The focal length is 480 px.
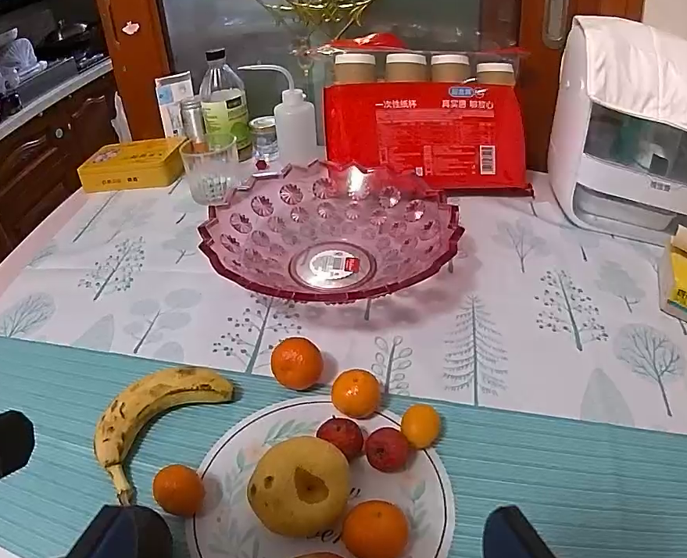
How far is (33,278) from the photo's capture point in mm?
568

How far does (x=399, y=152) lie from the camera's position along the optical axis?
0.624 meters

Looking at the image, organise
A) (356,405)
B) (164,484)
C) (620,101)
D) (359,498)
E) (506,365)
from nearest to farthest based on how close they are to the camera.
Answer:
(164,484)
(359,498)
(356,405)
(506,365)
(620,101)

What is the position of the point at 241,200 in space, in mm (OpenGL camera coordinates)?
(-120, 97, -562)

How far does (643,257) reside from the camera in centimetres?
57.7

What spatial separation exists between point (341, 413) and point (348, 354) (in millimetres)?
68

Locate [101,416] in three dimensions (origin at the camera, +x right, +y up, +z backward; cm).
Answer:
(-20.8, -11.1, -35.8)

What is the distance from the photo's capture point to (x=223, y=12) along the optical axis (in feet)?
2.394

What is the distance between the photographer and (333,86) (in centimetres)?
60.0

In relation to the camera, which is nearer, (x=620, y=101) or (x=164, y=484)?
(x=164, y=484)

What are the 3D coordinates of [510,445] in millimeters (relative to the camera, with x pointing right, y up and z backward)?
(142, -132, -363)

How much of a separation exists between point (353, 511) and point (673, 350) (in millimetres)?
407

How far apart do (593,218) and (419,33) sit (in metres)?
0.395

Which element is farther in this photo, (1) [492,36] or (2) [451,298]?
(1) [492,36]

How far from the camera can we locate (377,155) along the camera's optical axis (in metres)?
0.624

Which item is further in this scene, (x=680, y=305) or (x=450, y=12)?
(x=450, y=12)

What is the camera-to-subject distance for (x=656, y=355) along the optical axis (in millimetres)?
437

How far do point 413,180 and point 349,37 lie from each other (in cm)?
33.1

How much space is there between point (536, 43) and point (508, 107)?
159mm

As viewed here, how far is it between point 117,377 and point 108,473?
11.6 centimetres

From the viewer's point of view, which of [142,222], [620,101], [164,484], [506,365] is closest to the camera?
[164,484]

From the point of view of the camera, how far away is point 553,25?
62.3 cm

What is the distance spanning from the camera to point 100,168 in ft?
2.391
